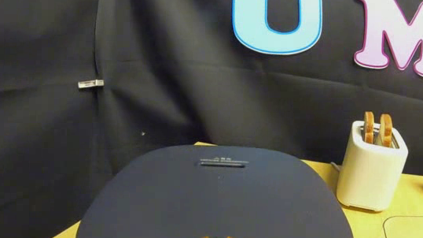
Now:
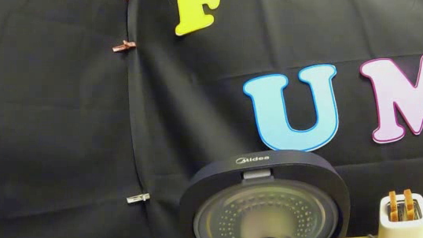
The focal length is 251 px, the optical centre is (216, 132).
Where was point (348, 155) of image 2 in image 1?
[325, 71]
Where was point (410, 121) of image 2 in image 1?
[397, 55]
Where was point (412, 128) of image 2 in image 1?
[397, 61]
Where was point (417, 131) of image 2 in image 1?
[402, 66]
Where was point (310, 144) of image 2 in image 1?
[287, 48]
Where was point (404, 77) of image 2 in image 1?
[399, 12]
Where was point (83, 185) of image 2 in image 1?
[33, 68]
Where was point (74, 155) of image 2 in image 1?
[30, 35]
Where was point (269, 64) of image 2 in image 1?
out of view
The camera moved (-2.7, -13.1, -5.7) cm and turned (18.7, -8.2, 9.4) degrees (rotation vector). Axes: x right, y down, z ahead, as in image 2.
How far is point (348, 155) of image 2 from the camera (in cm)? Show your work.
Same point in image 1: (325, 71)
Lens distortion: too large to triangulate
Estimated depth ~ 74.9 cm
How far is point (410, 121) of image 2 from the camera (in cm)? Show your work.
Same point in image 1: (397, 55)
Lens distortion: too large to triangulate
Estimated depth ~ 64.8 cm
